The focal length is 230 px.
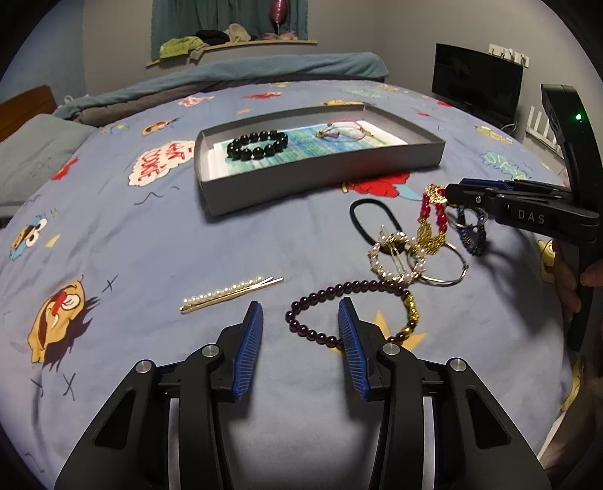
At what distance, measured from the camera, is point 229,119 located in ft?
1.43

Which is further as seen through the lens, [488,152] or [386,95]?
[386,95]

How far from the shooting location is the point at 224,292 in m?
0.14

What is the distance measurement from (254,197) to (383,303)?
0.14 m

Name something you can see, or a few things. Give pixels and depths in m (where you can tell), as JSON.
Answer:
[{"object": "blue bead bracelet", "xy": [472, 234]}, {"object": "grey tray", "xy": [320, 172], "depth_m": 0.204}, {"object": "pearl ring clip", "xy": [396, 256]}, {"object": "pearl hair pin", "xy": [230, 294], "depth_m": 0.139}, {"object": "silver hoop", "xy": [445, 264]}, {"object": "dark purple bead bracelet", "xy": [330, 292]}]

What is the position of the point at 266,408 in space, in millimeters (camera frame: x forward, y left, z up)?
(90, 16, -75)

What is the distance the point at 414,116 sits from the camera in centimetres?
45.5

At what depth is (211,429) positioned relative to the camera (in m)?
0.04

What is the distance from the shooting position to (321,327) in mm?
122

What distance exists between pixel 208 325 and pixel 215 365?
5.6 centimetres

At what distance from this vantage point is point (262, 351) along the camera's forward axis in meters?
0.11

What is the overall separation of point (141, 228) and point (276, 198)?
0.14 metres

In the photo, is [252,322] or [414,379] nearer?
[414,379]

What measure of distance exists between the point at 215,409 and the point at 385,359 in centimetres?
6.0

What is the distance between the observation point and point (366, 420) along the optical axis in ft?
0.28

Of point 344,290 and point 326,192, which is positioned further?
point 326,192

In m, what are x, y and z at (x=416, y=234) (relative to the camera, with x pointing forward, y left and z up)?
(0.168, -0.091, 0.011)

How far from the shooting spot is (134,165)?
0.29 meters
